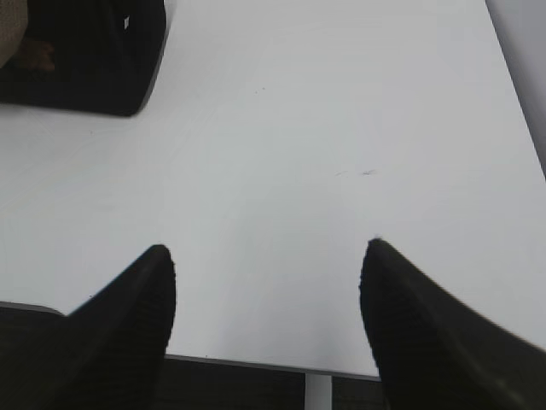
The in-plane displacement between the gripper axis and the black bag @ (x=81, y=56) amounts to 16.3cm to the left and 2.5cm up.
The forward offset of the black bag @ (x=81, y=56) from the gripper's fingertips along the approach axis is 29.6cm.
